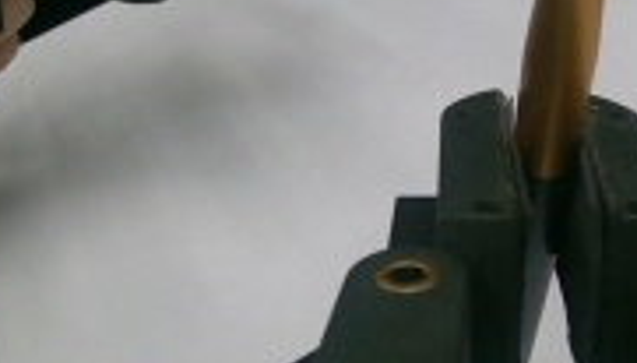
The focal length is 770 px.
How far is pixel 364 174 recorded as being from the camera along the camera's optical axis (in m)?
0.310

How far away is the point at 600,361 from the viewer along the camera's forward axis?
80mm

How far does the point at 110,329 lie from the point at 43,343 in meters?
0.027

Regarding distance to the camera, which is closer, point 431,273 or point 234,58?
point 431,273

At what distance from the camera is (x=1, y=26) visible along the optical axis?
0.343 meters

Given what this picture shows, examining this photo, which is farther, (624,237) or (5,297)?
(5,297)

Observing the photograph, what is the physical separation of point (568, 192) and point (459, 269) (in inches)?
1.09

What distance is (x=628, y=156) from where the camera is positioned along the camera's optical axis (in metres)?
0.086

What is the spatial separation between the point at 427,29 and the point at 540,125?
288 millimetres

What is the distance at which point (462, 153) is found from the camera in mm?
91

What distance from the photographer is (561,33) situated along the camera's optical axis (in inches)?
3.34

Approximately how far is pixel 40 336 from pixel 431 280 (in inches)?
10.71

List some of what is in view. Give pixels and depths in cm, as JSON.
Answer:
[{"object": "brush", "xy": [564, 19], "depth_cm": 8.4}]

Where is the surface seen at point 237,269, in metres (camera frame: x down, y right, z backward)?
(0.032, -0.028, -0.299)

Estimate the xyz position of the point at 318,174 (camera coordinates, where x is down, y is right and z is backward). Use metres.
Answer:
(-0.003, 0.001, -0.321)

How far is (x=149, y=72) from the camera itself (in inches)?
17.33

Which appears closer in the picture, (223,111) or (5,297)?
(5,297)

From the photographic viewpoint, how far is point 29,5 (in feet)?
1.147
